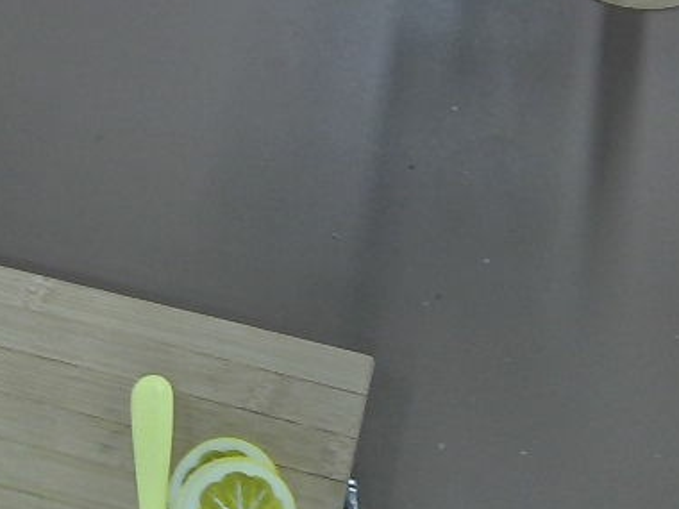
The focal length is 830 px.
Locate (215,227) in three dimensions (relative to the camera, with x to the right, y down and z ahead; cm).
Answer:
(-7.1, -1.5, 47.0)

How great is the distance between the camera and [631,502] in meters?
0.43

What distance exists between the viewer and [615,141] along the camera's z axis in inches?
18.57

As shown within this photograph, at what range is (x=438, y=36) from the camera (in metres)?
0.49

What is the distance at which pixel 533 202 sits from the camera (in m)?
0.47

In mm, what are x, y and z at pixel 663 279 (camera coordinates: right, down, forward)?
(178, 14, 456)

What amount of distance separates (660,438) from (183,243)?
0.28 metres

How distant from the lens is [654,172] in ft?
1.53

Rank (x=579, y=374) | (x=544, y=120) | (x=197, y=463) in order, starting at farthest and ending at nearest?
(x=544, y=120) → (x=579, y=374) → (x=197, y=463)

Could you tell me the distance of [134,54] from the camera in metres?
0.49

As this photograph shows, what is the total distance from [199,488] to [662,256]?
276 mm

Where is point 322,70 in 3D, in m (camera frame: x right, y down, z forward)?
(-0.010, -0.110, 0.486)

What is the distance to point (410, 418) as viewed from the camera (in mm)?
445

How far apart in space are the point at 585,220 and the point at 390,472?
0.17 meters

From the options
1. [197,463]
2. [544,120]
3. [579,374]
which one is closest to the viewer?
[197,463]

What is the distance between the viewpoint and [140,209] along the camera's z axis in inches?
18.61

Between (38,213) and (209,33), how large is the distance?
0.482ft

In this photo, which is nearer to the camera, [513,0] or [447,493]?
[447,493]

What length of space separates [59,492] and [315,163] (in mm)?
221

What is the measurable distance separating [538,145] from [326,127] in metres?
0.12

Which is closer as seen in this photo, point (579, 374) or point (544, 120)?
point (579, 374)

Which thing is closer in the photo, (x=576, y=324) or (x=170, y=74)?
(x=576, y=324)

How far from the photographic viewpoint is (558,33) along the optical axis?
1.595 ft
